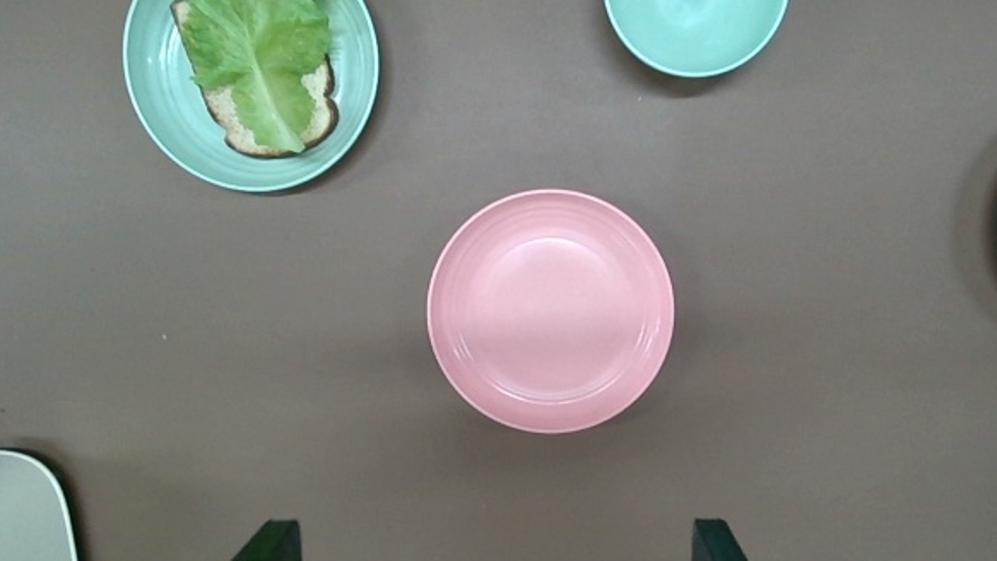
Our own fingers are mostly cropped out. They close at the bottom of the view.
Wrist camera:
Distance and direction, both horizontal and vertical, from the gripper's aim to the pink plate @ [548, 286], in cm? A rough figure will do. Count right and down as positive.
[2, -3]

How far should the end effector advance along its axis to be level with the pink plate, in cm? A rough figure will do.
39

